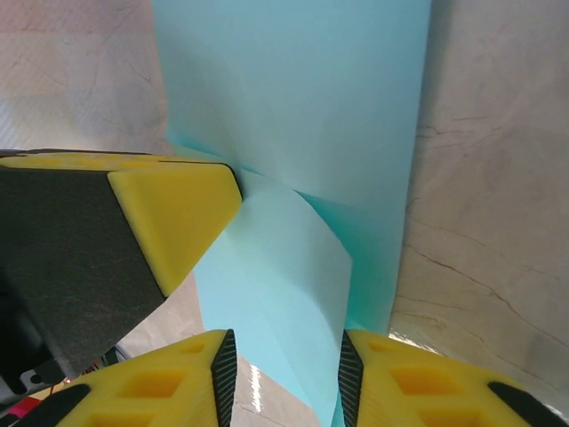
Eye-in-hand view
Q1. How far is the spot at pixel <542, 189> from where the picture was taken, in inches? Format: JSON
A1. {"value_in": 2.4}

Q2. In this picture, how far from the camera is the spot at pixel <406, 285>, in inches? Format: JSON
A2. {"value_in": 3.5}

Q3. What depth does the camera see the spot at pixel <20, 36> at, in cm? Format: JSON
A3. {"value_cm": 20.2}

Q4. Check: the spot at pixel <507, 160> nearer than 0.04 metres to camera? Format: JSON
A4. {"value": false}

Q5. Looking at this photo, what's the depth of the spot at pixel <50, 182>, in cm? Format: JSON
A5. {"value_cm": 8.0}

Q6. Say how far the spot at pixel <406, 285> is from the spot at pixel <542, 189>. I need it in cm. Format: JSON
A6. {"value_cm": 3.8}

